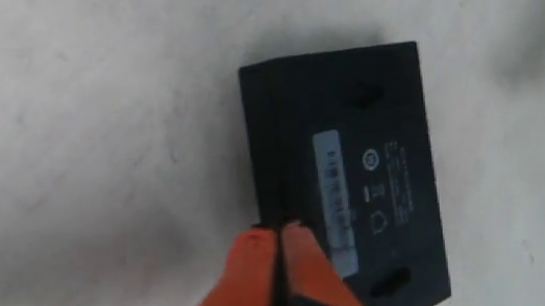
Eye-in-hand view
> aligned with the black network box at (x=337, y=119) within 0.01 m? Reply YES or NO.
NO
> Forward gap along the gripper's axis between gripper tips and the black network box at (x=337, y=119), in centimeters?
3
